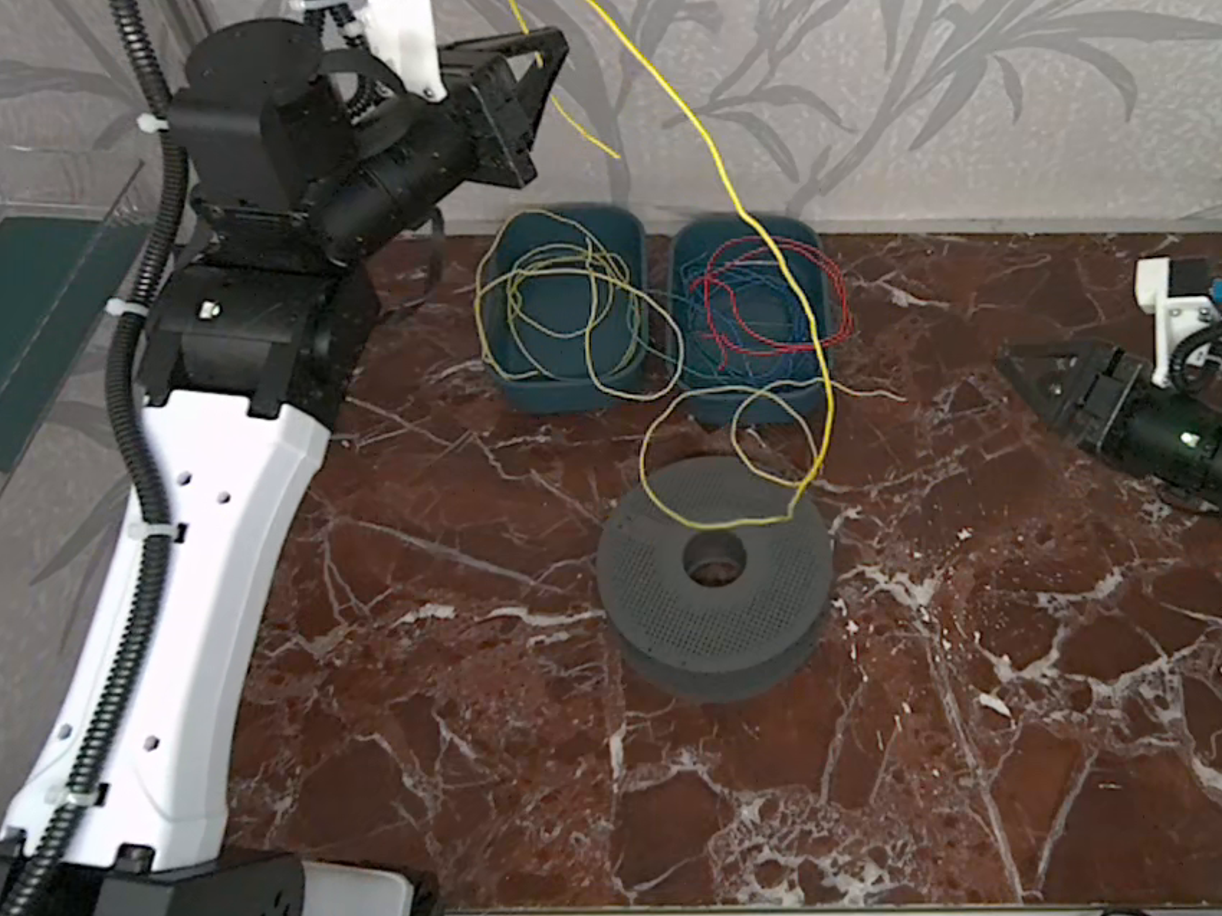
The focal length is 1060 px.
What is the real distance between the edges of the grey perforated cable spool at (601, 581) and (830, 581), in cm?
19.1
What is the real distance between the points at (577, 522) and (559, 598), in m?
0.08
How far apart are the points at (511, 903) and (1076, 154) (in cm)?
93.7
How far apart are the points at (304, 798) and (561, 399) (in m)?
0.41
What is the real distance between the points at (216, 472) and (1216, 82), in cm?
106.5
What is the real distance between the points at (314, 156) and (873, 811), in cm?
65.3
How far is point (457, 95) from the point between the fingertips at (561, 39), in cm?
10.7
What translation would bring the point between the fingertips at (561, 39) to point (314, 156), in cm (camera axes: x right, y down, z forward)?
-8.2, 9.2, -15.3
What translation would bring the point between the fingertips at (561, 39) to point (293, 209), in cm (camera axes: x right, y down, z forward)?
-8.9, 11.6, -15.7
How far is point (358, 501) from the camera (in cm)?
101.8
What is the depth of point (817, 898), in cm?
79.5
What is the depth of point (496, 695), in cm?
89.1
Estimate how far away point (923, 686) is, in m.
0.89
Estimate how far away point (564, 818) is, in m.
0.82
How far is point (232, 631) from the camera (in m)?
0.43
